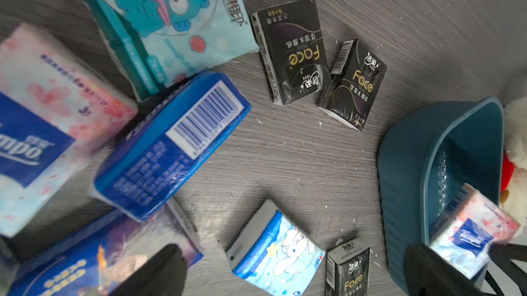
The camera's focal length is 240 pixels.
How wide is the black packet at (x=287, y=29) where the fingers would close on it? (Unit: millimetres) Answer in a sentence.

Edge to edge, the black packet at (x=287, y=29) spans 47 mm.

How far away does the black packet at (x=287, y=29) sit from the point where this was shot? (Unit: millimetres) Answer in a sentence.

Seen from the camera, the black packet at (x=287, y=29) lies at a depth of 163 mm.

